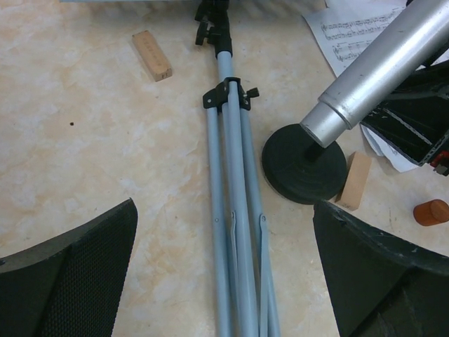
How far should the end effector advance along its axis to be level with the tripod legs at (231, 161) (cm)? 13.8
